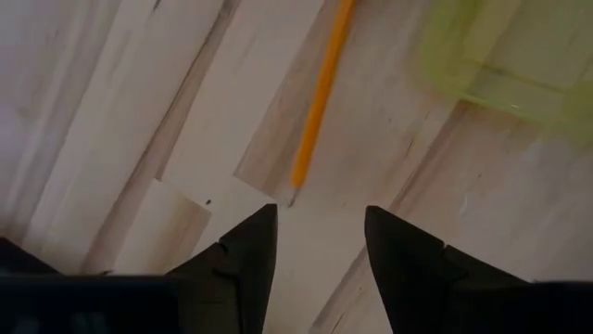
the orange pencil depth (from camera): 18.3 cm
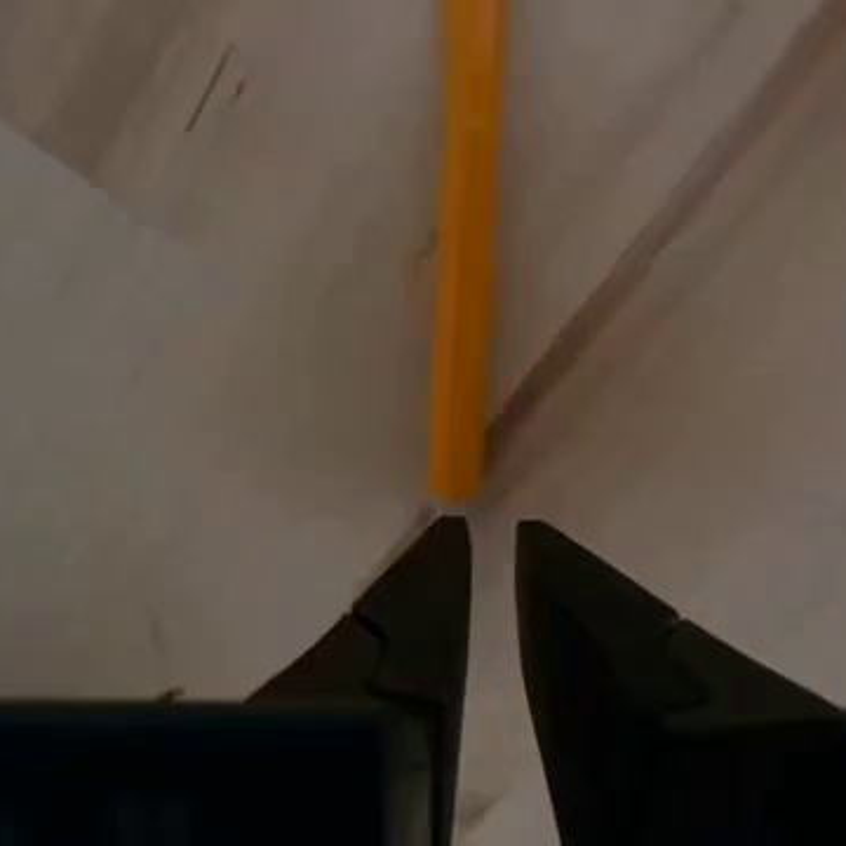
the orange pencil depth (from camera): 9.6 cm
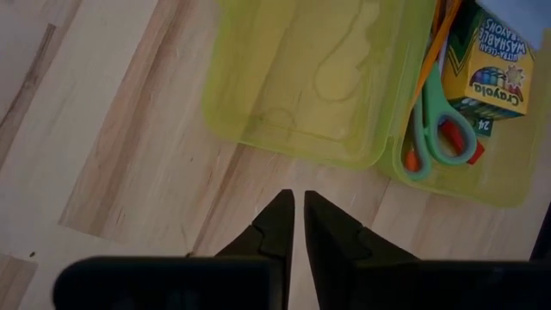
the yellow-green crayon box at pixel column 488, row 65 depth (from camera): 23.3 cm
